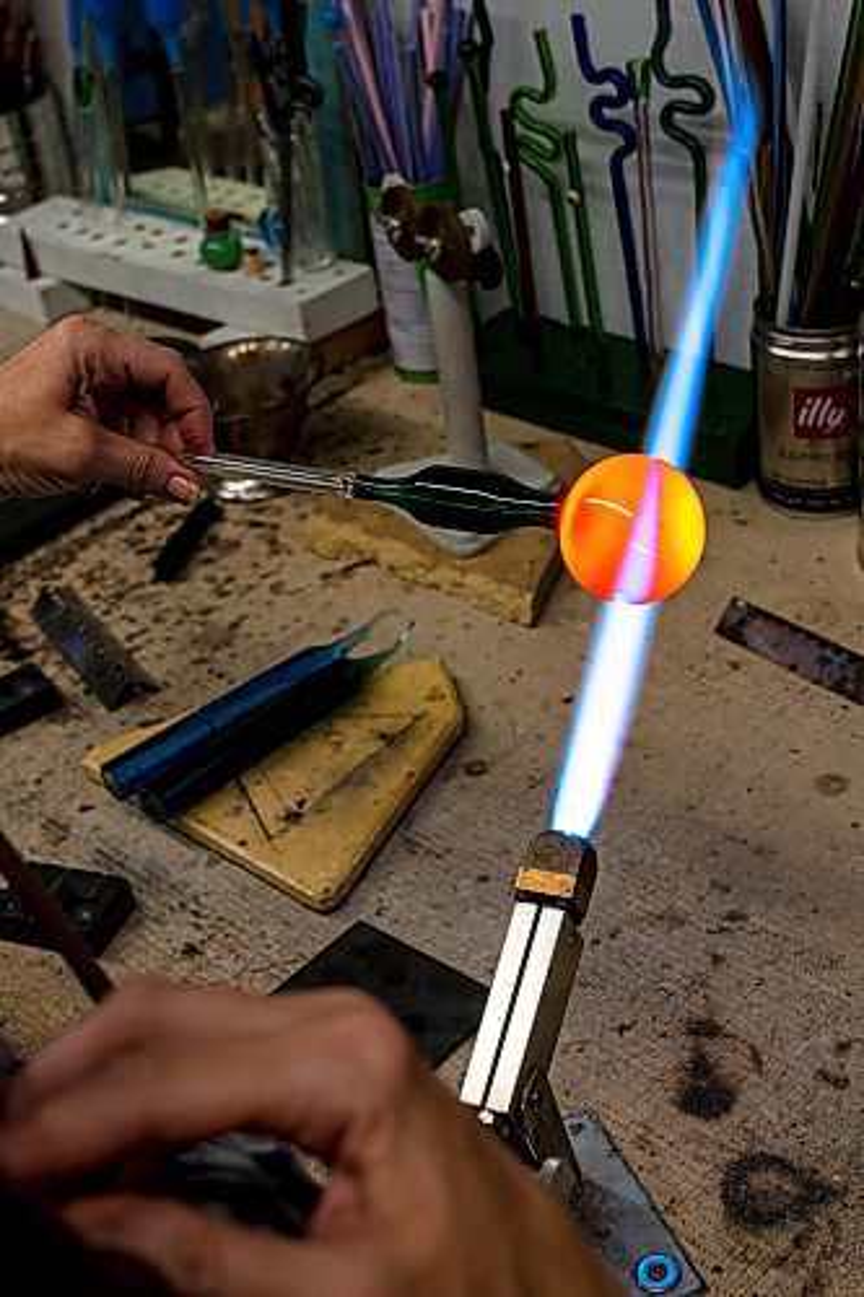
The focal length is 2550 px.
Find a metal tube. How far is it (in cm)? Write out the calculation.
Location: (457, 372)
Edges: (437, 276), (470, 468)
Apparent span = sqrt((470 - 437)^2 + (468 - 276)^2) = 195 px
True span: about 12.1 cm
Depth = focal length * true span / apparent span = 2550 * 12.1 / 195 = 158.2 cm
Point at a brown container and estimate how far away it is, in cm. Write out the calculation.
Location: (808, 416)
Edges: (803, 330), (813, 512)
Apparent span = sqrt((813 - 803)^2 + (512 - 330)^2) = 182 px
True span: about 10.9 cm
Depth = focal length * true span / apparent span = 2550 * 10.9 / 182 = 152.7 cm
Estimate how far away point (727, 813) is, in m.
1.356
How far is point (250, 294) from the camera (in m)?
1.796
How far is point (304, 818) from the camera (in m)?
1.381
